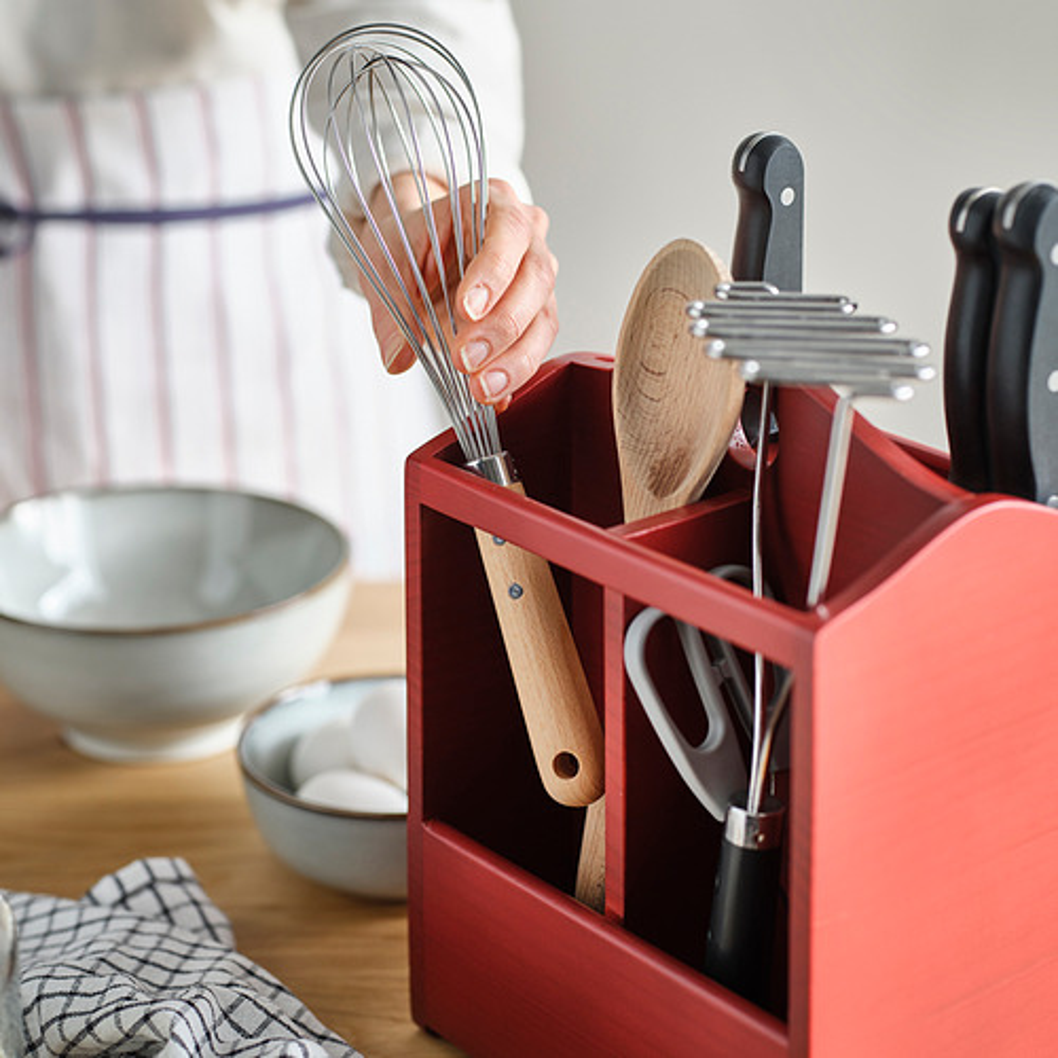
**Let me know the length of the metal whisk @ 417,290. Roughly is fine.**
Roughly 15 inches

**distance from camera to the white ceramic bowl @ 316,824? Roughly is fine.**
Roughly 38 inches

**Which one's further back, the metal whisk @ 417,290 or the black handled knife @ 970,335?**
The metal whisk

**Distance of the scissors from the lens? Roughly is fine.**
Roughly 31 inches

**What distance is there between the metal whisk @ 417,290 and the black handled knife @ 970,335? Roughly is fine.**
Roughly 12 inches

